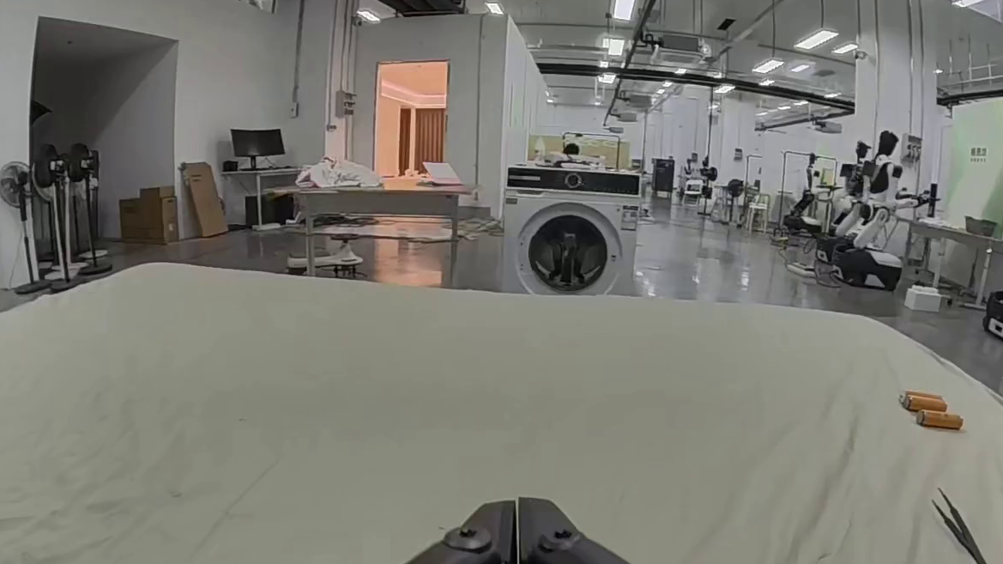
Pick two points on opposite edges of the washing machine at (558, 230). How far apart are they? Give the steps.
Actual span ≈ 57.9 cm
Edge pixels: (503, 227), (635, 235)
Span in the image = √((635 − 503)² + (235 − 227)²) = 132 px
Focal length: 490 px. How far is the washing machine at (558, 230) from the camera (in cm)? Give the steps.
Depth = focal length × actual span ÷ span in the image = 490 × 57.9 ÷ 132 = 214.9 cm
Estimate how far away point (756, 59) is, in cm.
747.9
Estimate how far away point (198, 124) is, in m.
4.729
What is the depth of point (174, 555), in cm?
28.1
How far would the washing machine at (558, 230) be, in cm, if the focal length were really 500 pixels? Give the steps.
Depth = focal length × actual span ÷ span in the image = 500 × 57.9 ÷ 132 = 219.3 cm
